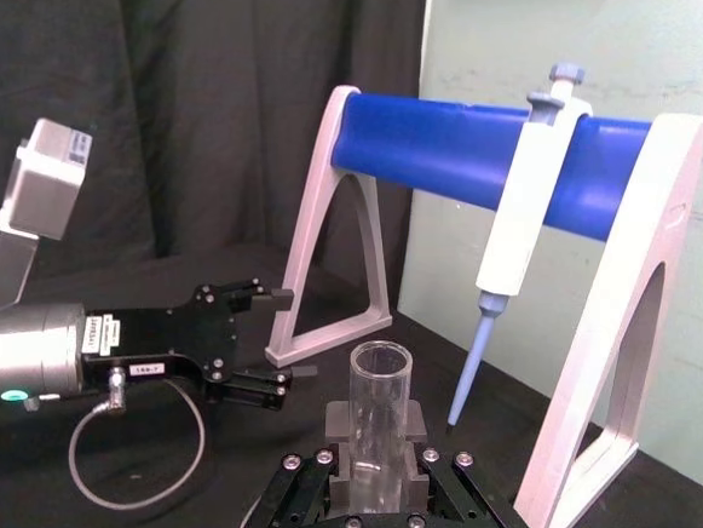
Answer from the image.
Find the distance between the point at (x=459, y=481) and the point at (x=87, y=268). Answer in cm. 71.2
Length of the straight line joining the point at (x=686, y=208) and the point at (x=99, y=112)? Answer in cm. 65.5
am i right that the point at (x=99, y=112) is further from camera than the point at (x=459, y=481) Yes.
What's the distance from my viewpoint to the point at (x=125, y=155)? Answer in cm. 66.6
